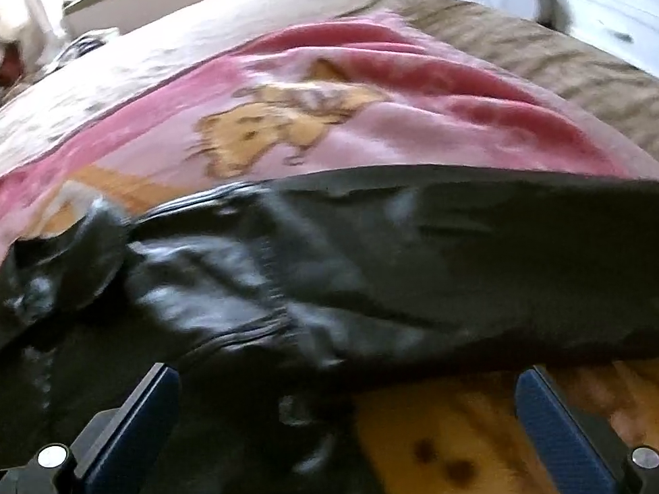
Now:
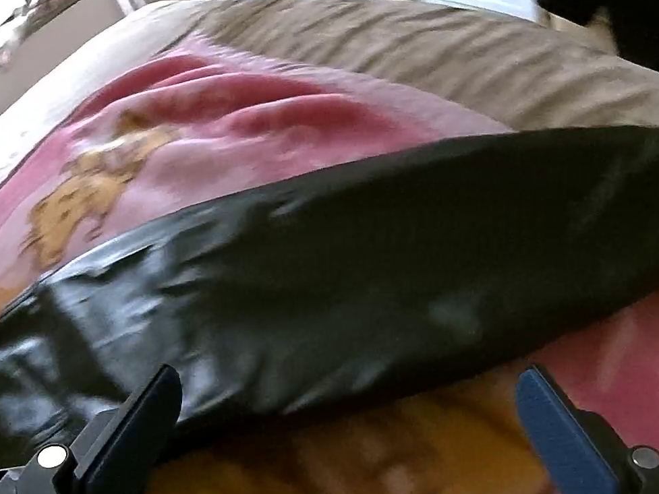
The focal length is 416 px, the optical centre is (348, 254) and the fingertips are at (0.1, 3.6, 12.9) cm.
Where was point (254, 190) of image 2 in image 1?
[496, 169]
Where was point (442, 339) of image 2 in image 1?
[650, 326]
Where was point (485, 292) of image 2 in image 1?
out of view
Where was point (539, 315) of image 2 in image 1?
out of view
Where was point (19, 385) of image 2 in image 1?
[193, 282]
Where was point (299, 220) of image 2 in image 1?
[547, 205]
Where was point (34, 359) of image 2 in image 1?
[218, 259]
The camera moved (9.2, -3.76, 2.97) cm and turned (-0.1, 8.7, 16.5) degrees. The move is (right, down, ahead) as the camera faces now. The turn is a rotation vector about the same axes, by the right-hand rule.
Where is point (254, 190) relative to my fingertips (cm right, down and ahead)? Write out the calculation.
Same point in image 1: (496, 169)
Lens distortion: too large to triangulate
Depth by eye ≈ 21.9 cm
Right of the camera ≈ -5.1 cm
Down from the camera ≈ -3.5 cm
From the fingertips = (right, down, depth) - fingertips = (-5.1, -3.5, 21.9) - (0.1, 3.6, 12.9) = (-5.2, -7.1, 9.0) cm
Is that point where the fingertips would close? no
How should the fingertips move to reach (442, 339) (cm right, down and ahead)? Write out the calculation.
Same point in image 1: (650, 326)
Lens distortion: too large to triangulate
Depth by eye ≈ 15.1 cm
Right of the camera = (x - centre x) · depth / focal length = (442 - 348) · 15.1 / 416 = 3.4 cm
Down from the camera = (y - centre y) · depth / focal length = (339 - 254) · 15.1 / 416 = 3.1 cm
From the fingertips = (right, down, depth) - fingertips = (3.4, 3.1, 15.1) - (0.1, 3.6, 12.9) = (3.3, -0.5, 2.2) cm
Is that point where the fingertips would close? no
